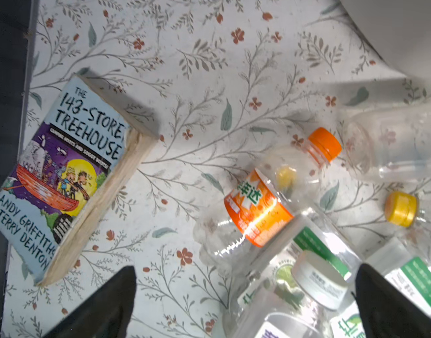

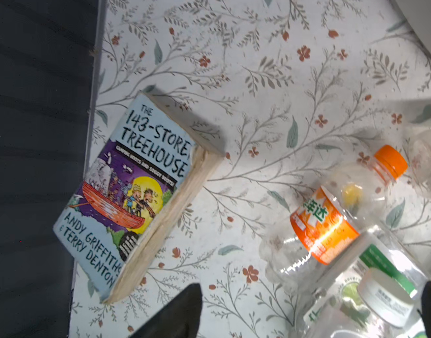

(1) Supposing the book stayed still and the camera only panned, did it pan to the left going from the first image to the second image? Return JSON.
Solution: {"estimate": "yes"}
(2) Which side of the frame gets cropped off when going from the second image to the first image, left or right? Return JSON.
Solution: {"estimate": "left"}
